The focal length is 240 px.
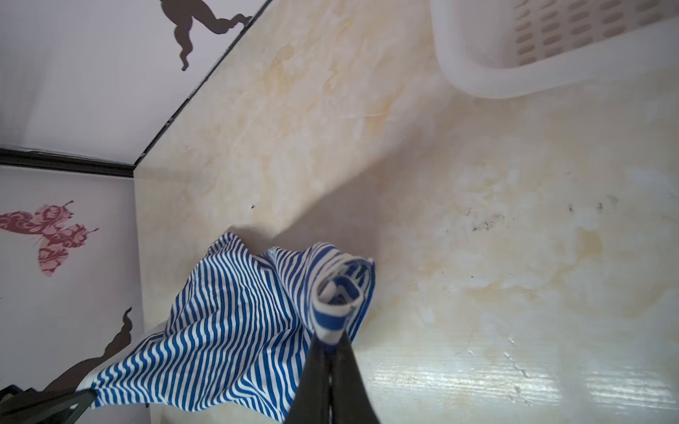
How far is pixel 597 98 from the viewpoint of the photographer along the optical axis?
174mm

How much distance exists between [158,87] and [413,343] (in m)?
0.684

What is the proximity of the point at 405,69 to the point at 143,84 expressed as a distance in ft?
1.885

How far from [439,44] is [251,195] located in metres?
0.337

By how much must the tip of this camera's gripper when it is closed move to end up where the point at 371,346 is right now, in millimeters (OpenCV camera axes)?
(47, 103, 175)

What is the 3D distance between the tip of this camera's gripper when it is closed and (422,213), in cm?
18.0

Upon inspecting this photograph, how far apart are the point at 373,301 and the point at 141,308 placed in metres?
0.777

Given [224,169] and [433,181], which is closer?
[433,181]

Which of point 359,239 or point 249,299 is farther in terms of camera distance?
point 249,299

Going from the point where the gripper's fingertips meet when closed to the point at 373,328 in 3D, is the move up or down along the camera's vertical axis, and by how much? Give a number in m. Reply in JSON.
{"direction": "down", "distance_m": 0.083}

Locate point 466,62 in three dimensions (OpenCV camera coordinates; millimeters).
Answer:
(78, -75, 136)

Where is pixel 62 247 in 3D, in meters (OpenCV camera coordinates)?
(-0.702, 0.112, 0.622)

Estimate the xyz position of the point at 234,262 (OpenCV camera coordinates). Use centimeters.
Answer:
(-14.9, 8.8, 37.1)

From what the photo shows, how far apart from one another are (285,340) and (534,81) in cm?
32.4

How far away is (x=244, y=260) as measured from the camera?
358 millimetres

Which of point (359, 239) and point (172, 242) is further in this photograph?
point (172, 242)

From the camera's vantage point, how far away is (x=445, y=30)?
14.3 centimetres

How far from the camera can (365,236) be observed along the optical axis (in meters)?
0.278

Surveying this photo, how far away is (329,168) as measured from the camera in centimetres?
31.1

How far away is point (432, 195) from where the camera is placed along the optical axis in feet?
0.781

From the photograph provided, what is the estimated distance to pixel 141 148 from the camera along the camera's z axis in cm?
71.7

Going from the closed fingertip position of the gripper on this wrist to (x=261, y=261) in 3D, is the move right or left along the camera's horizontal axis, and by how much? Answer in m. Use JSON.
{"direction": "left", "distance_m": 0.100}

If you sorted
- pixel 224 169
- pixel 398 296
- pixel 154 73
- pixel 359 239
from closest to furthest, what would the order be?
pixel 398 296 → pixel 359 239 → pixel 224 169 → pixel 154 73

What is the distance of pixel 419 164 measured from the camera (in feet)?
0.807

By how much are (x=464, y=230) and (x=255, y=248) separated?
30.4 centimetres

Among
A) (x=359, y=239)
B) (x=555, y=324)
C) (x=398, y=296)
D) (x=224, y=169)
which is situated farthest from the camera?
(x=224, y=169)

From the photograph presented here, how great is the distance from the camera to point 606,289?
0.554ft
